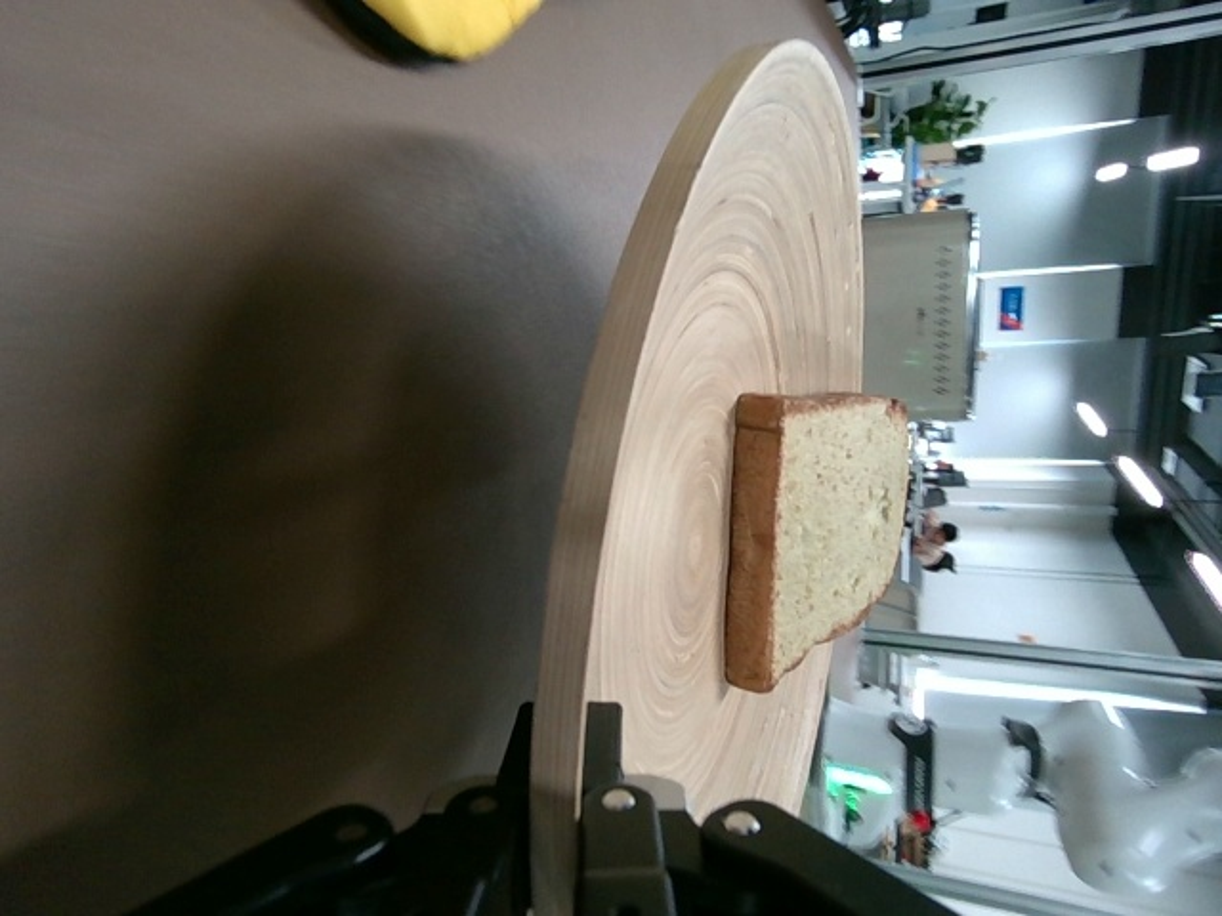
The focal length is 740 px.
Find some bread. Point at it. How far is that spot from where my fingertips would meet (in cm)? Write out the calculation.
Where the fingertips would meet: pixel (570, 745), depth ≈ 16.4 cm
Bread: pixel (821, 462), depth ≈ 29.6 cm
Forward = object depth − fingertip depth = 29.6 − 16.4 = 13.2 cm
Right of the fingertips ≈ 9.2 cm
Down from the fingertips ≈ -6.4 cm
Distance = √(forward² + right² + down²) = √(13.2² + 9.2² + (-6.4)²) = 17.3 cm
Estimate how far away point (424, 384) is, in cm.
20.4
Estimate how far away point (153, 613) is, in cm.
13.2
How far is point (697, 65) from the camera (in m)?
0.438
